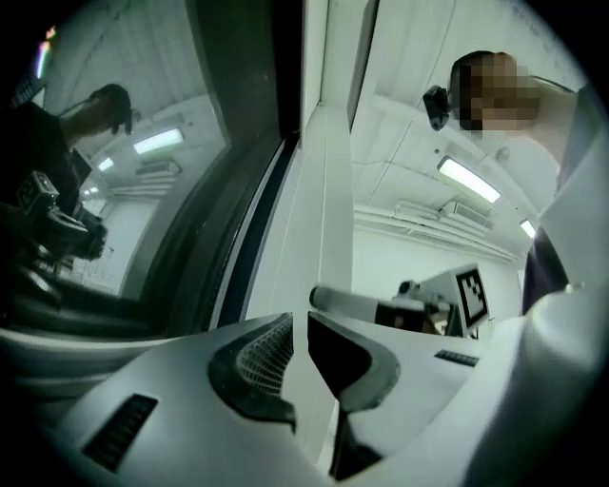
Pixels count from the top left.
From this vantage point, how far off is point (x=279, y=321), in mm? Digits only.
85
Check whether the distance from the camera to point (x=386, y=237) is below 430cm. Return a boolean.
true
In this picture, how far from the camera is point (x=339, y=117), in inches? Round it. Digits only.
30
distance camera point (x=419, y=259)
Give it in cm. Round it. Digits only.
220
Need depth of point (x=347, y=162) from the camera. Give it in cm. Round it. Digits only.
52
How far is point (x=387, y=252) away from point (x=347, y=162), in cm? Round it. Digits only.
215
